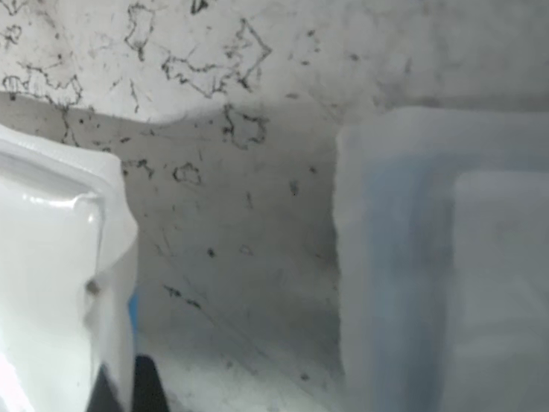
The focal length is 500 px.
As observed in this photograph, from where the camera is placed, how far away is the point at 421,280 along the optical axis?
0.106 metres

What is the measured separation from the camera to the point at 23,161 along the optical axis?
0.367 ft

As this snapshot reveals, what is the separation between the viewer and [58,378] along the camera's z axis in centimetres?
12.9

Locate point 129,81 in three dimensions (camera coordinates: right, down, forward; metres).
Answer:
(-0.031, -0.025, 0.103)

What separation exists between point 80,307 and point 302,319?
2.03 inches

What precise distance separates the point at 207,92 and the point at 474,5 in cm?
4.7

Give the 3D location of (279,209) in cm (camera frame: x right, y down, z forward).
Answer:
(0.0, 0.0, 10.7)

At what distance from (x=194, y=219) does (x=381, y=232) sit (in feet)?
0.120

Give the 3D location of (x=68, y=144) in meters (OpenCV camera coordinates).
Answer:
(-0.048, -0.013, 0.110)

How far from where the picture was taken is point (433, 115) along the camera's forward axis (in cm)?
9.6

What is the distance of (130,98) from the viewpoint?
0.340 feet

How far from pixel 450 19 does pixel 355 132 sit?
0.91 inches

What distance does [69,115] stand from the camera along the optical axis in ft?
0.353

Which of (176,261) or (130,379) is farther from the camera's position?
(176,261)

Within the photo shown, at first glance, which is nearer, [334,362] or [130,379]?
[130,379]

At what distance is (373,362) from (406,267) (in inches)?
0.78

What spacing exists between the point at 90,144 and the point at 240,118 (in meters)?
0.036

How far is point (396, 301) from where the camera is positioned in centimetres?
10.8

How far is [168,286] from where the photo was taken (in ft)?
0.386

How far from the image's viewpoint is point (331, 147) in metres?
0.101
